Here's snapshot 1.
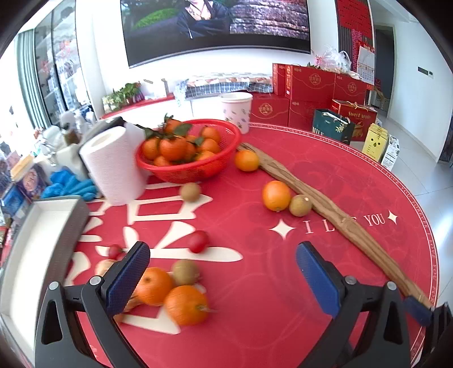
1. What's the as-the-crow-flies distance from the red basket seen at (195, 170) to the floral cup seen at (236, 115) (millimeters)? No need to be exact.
The distance separating the red basket seen at (195, 170) and the floral cup seen at (236, 115) is roughly 181 mm.
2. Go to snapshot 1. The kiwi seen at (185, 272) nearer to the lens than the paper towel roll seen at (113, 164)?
Yes.
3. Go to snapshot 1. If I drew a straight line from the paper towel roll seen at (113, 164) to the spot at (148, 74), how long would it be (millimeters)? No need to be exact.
The actual distance between the paper towel roll seen at (113, 164) and the spot at (148, 74) is close to 1796 mm.
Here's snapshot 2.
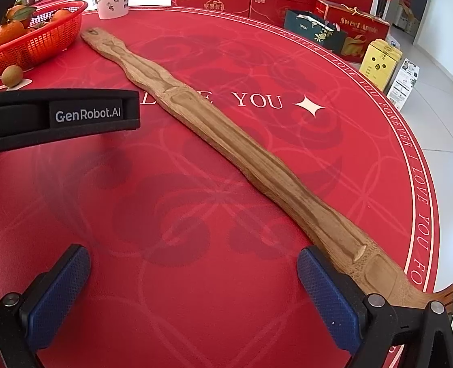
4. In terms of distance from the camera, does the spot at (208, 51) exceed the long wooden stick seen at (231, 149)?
Yes.
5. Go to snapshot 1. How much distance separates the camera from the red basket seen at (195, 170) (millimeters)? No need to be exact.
Looking through the camera, the red basket seen at (195, 170) is about 216 mm away.
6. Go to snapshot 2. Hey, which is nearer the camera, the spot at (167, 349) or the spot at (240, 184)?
Of the spot at (167, 349) and the spot at (240, 184), the camera is closer to the spot at (167, 349).
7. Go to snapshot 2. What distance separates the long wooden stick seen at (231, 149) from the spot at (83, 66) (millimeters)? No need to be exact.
Between the long wooden stick seen at (231, 149) and the spot at (83, 66), the distance is 190 mm.
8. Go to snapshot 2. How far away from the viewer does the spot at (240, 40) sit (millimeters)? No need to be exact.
From where the picture was taken, the spot at (240, 40) is about 265 mm away.
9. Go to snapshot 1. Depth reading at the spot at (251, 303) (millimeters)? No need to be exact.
The spot at (251, 303) is at a depth of 130 mm.
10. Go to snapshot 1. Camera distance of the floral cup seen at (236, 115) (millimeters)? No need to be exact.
From where the picture was taken, the floral cup seen at (236, 115) is about 326 mm away.
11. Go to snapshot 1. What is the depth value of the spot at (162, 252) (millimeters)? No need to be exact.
The depth at the spot at (162, 252) is 175 mm.
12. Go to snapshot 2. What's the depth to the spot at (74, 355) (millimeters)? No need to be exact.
The depth of the spot at (74, 355) is 76 mm.
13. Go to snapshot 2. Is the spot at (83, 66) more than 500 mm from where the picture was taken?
No.
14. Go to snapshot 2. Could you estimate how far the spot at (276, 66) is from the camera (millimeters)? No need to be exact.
The range from the camera to the spot at (276, 66) is 233 mm.
